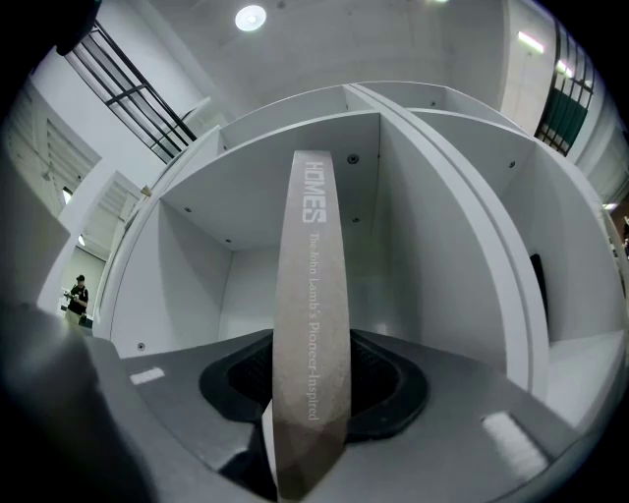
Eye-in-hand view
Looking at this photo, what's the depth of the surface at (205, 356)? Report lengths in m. 0.046 m.
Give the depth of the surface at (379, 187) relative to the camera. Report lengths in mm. 203 mm.
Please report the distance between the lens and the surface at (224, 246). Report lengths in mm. 379 mm.
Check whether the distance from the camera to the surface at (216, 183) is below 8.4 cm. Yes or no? No.
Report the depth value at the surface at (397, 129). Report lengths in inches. 4.0 in.
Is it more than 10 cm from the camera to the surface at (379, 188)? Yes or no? Yes.
